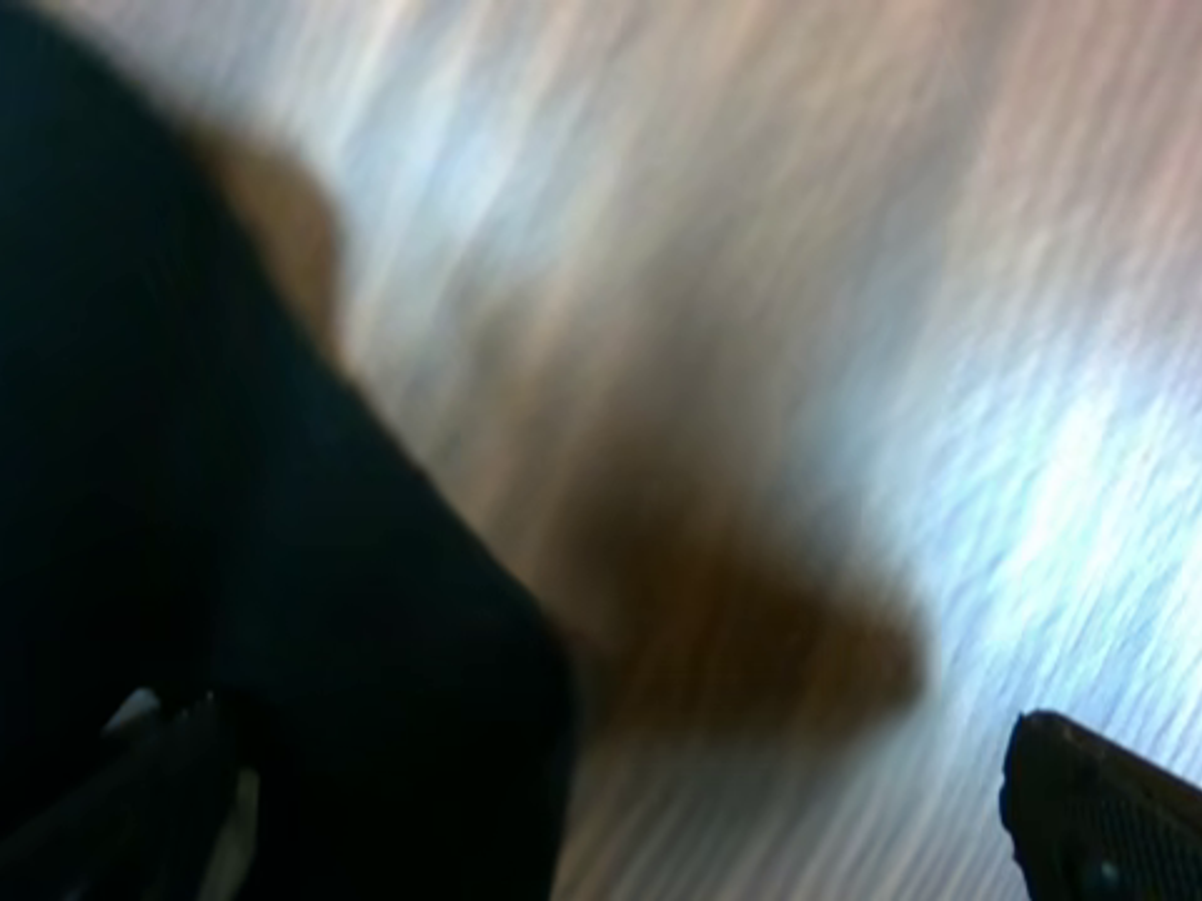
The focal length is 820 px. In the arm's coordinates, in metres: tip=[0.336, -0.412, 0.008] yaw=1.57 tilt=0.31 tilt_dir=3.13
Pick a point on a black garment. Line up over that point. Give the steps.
Black garment: pixel (128, 511)
Going straight down, the gripper lands at: (617, 693)
Error right in the picture ≈ -0.060 m
Error up in the picture ≈ 0.025 m
Picture right, in the arm's axes = (cos(yaw), sin(yaw)) = (cos(1.57), sin(1.57)) = (0.001, 1.000)
Picture up, in the arm's axes = (-sin(yaw), cos(yaw)) = (-1.000, 0.001)
Move = error right × picture right + error up × picture up = -0.060 × (0.001, 1.000) + 0.025 × (-1.000, 0.001) = (-0.025, -0.060) m
New position = tip + move = (0.336, -0.412) + (-0.025, -0.060) = (0.311, -0.472) m
Distance to move = √((-0.025)² + (-0.060)²) = 0.065 m
Lined up already (within 0.02 m)? 0.065 ≥ 0.02, so no
